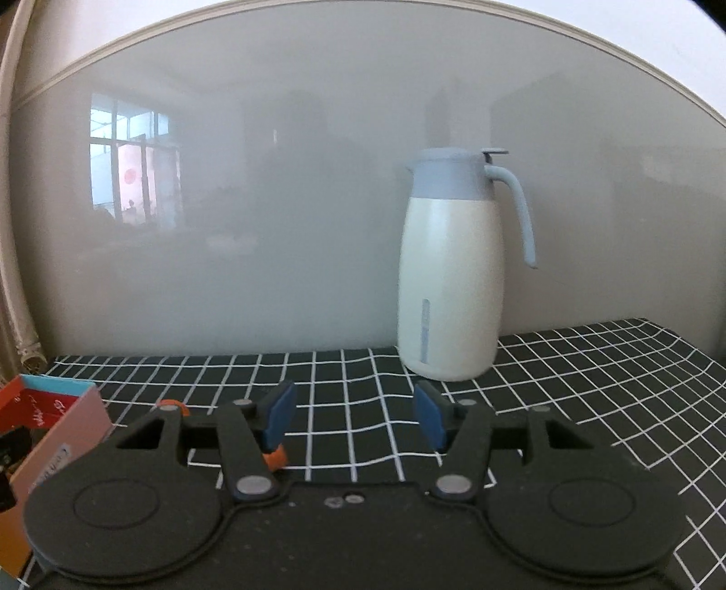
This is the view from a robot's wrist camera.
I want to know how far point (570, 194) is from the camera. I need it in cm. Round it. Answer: 45
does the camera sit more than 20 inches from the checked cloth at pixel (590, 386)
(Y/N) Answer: N.
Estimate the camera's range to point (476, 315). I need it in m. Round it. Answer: 0.36
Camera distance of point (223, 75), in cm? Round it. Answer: 37
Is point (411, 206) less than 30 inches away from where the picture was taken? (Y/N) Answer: Y.
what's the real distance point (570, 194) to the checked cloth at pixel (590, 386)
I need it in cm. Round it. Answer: 30
